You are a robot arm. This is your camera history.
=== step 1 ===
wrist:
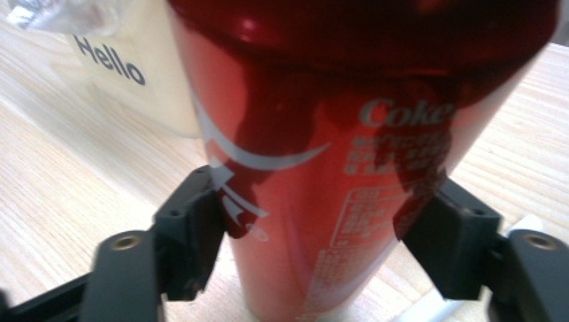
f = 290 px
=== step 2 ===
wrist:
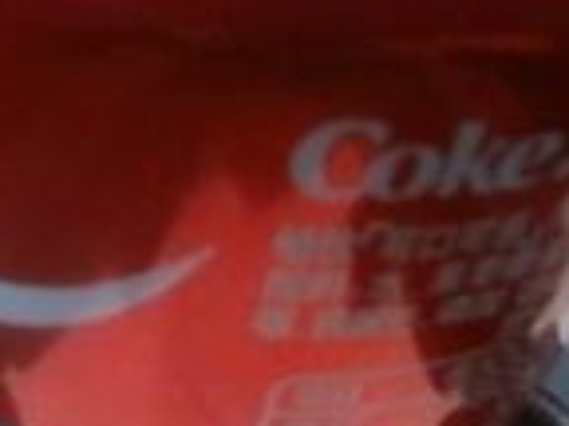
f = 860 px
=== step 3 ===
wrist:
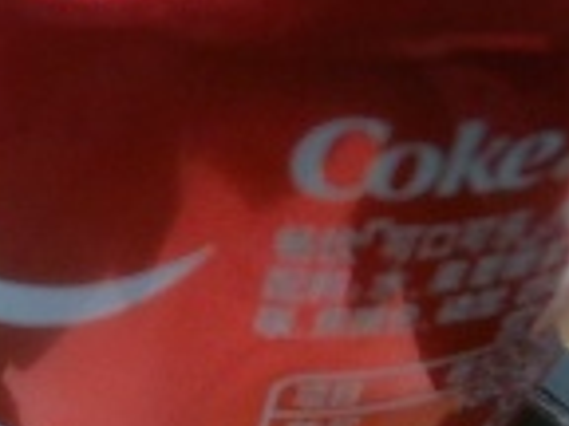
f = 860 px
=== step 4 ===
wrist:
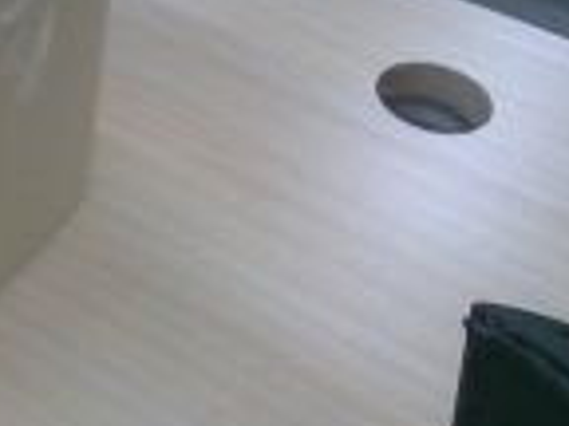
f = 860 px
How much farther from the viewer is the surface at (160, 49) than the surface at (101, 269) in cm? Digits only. 9.3
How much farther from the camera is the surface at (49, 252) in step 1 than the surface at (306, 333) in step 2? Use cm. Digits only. 10.7
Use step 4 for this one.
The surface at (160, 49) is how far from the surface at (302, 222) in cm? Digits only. 11.3
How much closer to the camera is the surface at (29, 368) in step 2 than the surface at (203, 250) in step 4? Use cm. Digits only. 25.7
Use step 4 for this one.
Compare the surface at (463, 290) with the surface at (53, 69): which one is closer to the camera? surface at (53, 69)
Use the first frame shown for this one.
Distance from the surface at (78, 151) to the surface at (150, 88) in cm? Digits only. 7.2
